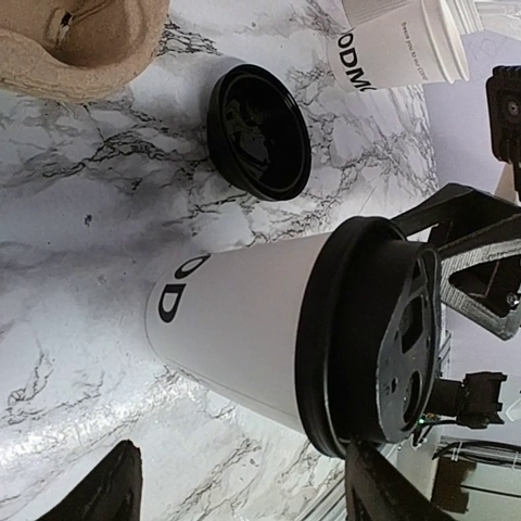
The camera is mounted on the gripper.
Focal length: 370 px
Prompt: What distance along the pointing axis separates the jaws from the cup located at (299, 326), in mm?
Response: approximately 20 mm

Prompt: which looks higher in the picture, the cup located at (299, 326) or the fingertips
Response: the cup located at (299, 326)

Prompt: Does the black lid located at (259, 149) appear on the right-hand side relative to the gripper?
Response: yes

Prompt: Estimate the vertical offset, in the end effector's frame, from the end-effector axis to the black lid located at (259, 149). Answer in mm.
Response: up 61 mm

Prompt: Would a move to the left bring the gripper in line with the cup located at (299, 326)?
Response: no

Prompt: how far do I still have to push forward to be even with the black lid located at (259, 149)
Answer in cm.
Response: approximately 18.0 cm

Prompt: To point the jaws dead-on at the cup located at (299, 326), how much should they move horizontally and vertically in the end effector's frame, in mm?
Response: right 15 mm, up 32 mm

